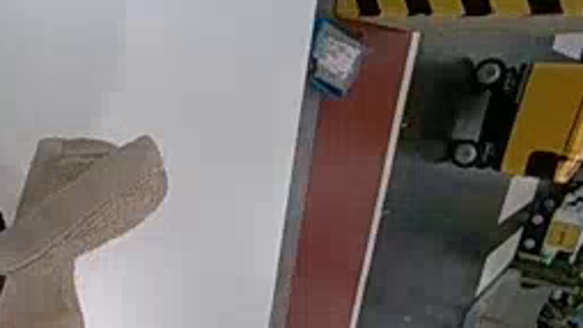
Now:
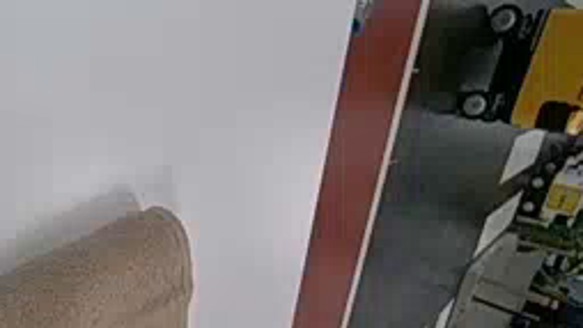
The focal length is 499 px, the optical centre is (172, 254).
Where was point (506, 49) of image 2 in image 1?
[492, 100]
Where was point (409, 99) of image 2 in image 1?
[400, 147]
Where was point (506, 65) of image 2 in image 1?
[493, 116]
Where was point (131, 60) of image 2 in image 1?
[74, 268]
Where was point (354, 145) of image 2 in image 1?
[345, 199]
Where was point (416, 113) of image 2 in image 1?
[409, 163]
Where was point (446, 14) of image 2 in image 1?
[432, 67]
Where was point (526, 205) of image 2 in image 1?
[527, 241]
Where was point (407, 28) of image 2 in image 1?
[393, 87]
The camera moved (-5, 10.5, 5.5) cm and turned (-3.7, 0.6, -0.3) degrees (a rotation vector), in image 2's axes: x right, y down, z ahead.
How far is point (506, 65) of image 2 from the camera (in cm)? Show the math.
In image 1: (493, 116)
Lens distortion: small
Without the rotation = (493, 116) rotated by (3.7, -0.6, 0.3) degrees = (493, 83)
Shift in y = 83 - 65 = 18 px
Pixels from centre = 83 - 254 = -171 px
Depth = (focal length * move down - pixels from centre * move ahead) / shift = (499 * 10.5 - (-171) * 5.5) / 18 = (5239.5 - (-940.5)) / 18 = 6180 / 18 = 343.3 cm
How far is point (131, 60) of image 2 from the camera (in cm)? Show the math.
In image 1: (74, 268)
Lens distortion: small
Without the rotation = (74, 268) rotated by (3.7, -0.6, 0.3) degrees = (69, 235)
Shift in y = 235 - 60 = 175 px
Pixels from centre = 235 - 254 = -19 px
Depth = (focal length * move down - pixels from centre * move ahead) / shift = (499 * 10.5 - (-19) * 5.5) / 175 = (5239.5 - (-104.5)) / 175 = 5344 / 175 = 30.5 cm
